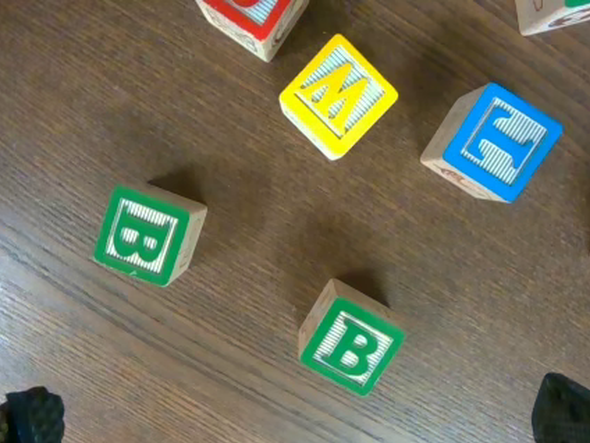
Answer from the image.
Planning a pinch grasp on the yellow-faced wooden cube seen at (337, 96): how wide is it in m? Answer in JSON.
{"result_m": 0.031}
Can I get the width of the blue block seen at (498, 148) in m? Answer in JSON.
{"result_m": 0.030}
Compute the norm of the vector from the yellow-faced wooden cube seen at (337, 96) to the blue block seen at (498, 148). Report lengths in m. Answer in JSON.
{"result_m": 0.058}
